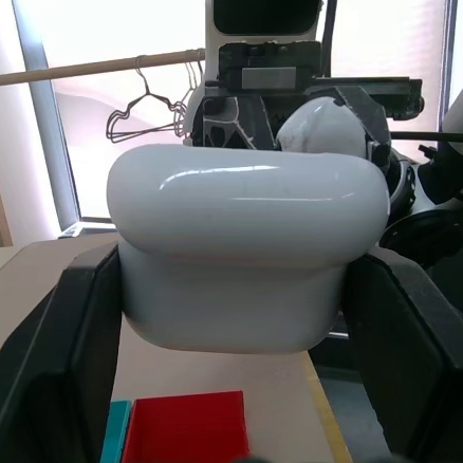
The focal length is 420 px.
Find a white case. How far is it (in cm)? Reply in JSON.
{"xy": [246, 258], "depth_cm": 7.9}
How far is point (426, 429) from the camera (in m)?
0.065
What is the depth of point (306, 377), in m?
0.316
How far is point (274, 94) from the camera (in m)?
0.144
